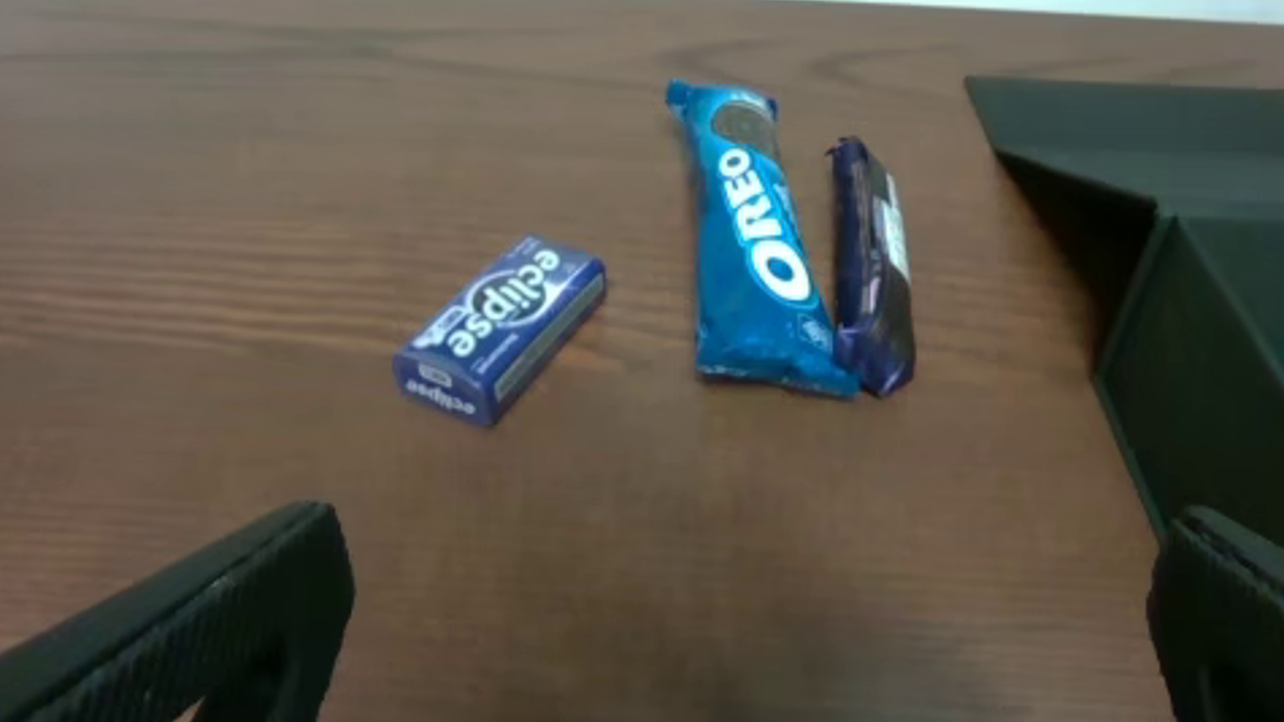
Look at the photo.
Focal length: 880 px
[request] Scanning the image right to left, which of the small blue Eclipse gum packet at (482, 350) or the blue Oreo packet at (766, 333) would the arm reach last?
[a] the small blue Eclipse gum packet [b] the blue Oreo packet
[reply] a
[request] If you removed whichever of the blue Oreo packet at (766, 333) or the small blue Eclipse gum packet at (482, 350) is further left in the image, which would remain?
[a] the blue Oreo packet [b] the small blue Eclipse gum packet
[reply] a
